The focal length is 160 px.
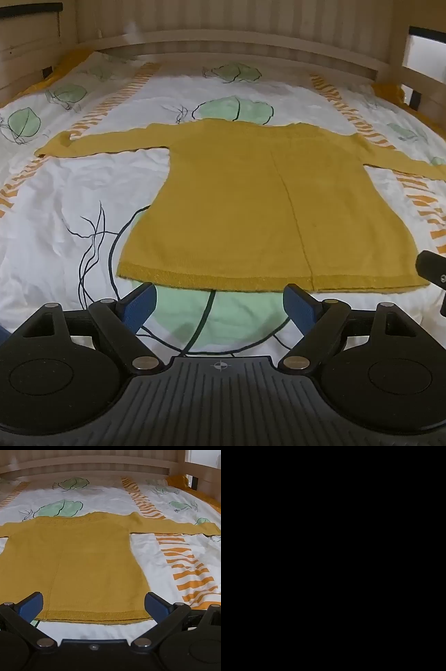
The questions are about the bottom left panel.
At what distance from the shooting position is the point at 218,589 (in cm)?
29.4

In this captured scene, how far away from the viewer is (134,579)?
0.342m

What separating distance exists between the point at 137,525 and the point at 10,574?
1.405ft

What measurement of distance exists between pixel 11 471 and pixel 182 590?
1.578 metres

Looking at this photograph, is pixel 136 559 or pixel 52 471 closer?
pixel 136 559

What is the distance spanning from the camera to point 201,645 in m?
0.052

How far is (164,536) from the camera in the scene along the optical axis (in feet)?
1.689

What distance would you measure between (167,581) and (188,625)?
0.275 meters

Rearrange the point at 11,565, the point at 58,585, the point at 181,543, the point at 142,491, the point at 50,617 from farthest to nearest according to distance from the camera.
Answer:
the point at 142,491, the point at 181,543, the point at 11,565, the point at 58,585, the point at 50,617

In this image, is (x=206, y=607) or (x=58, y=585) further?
(x=58, y=585)

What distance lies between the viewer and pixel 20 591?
0.986ft

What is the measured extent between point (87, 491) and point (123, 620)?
3.079 ft

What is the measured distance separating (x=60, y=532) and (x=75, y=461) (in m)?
1.021

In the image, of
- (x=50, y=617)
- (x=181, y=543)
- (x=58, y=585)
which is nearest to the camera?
(x=50, y=617)

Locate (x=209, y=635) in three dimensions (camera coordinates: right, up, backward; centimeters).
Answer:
(4.3, -3.2, -5.7)

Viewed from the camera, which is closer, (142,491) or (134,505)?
(134,505)

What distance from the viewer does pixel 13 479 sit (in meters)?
1.183

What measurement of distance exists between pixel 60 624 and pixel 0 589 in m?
0.168

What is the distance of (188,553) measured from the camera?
0.444m

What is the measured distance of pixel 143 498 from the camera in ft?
2.968

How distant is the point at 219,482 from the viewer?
0.805 meters

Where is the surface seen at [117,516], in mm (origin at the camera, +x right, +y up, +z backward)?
(30, 173, -633)

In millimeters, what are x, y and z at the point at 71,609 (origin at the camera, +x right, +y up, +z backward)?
(-66, -86, -275)
